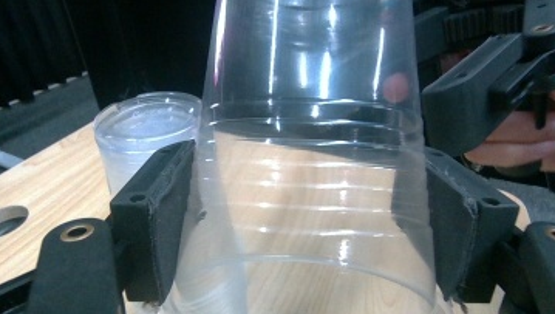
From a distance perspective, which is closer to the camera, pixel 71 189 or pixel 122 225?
pixel 122 225

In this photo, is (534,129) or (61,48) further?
(61,48)

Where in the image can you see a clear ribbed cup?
[316, 177]

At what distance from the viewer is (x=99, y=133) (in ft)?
0.446

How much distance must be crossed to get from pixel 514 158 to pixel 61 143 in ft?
1.736

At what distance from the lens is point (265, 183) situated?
3.04 inches

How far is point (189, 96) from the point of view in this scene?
6.41 inches

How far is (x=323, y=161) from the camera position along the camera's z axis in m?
0.077

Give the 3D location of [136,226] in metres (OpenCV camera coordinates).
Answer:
(-0.030, 0.015, 0.070)

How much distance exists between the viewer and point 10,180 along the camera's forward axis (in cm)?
40.2

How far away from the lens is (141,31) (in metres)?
1.333

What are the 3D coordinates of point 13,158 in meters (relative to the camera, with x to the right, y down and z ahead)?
(-1.170, 0.007, 1.434)

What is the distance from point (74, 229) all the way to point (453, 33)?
18.2 centimetres

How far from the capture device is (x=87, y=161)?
1.433 feet

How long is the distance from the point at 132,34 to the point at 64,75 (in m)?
1.186

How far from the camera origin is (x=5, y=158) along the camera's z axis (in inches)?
56.08

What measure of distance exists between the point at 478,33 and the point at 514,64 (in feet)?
0.238

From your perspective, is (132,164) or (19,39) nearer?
(132,164)
